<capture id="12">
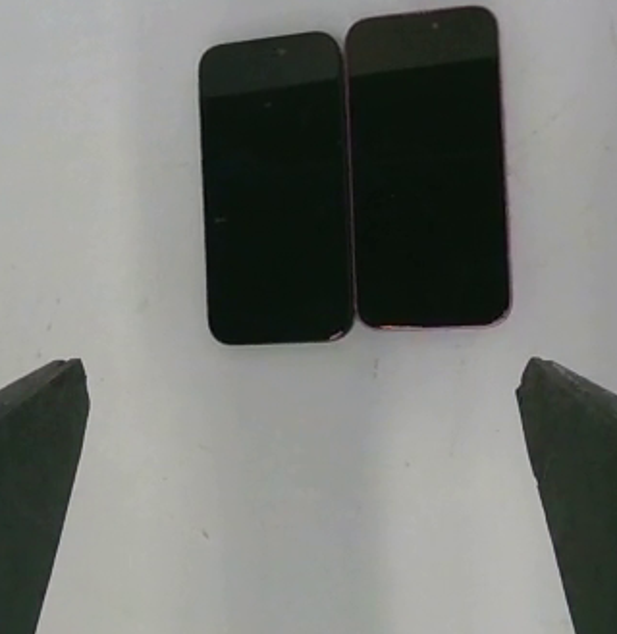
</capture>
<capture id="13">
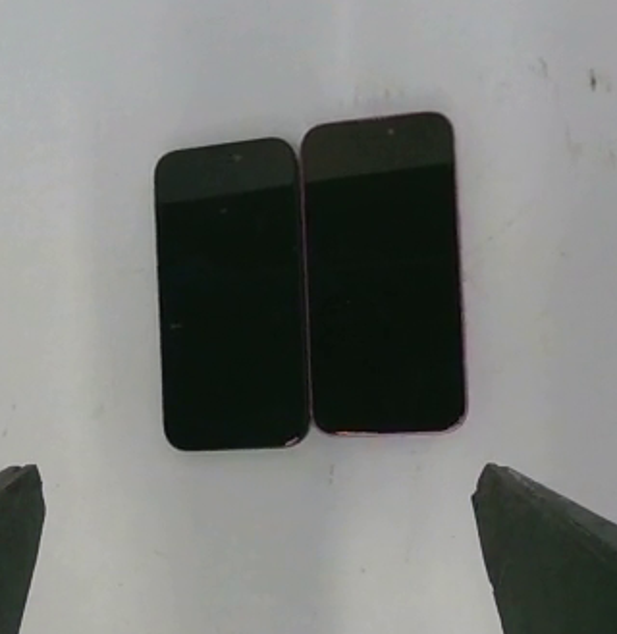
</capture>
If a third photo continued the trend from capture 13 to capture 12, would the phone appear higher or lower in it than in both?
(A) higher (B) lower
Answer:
A
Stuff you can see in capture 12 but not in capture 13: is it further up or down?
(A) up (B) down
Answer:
B
